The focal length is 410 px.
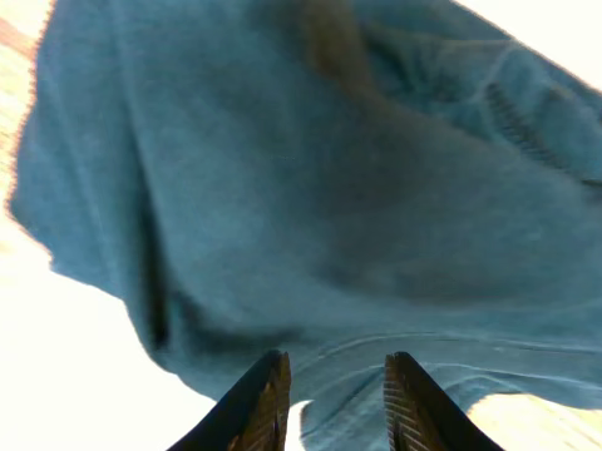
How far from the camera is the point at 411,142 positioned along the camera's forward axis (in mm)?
158

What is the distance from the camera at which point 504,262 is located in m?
0.163

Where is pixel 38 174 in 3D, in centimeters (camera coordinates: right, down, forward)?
(-11.0, -2.2, 18.1)

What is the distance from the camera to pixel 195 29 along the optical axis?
15.5 cm

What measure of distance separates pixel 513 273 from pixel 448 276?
0.089ft

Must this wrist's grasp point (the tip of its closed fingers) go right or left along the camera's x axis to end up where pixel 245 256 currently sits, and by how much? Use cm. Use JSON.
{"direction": "left", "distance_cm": 3.1}

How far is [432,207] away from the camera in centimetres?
16.2

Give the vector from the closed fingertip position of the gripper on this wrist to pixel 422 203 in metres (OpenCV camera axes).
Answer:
(0.042, -0.043, 0.068)

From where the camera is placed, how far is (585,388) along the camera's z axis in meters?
0.175

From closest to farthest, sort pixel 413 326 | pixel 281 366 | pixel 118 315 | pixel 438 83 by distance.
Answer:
pixel 281 366 < pixel 438 83 < pixel 413 326 < pixel 118 315

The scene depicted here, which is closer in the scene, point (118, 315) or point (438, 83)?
point (438, 83)

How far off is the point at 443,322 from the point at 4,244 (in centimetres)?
19.8

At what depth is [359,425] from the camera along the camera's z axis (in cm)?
19.1

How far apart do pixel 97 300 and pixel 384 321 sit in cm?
13.1

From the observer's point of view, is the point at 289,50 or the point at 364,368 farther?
the point at 364,368

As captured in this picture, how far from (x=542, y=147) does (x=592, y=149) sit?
0.77 inches

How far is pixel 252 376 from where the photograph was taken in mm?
78

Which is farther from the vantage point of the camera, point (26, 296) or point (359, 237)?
point (26, 296)

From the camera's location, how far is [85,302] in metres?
0.196

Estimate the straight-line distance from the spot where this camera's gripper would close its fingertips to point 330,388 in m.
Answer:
0.103

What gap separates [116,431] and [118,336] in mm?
56

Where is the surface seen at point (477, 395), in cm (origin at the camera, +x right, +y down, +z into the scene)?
(8.4, 8.0, 18.6)

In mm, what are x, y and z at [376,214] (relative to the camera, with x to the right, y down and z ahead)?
(32, -4, 166)

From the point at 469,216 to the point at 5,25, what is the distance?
0.197m

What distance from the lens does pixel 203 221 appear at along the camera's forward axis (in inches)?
6.79

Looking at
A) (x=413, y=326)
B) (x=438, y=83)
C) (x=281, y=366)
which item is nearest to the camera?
(x=281, y=366)

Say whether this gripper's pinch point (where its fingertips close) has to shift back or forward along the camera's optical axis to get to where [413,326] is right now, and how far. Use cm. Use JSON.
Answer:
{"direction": "forward", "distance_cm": 8.1}
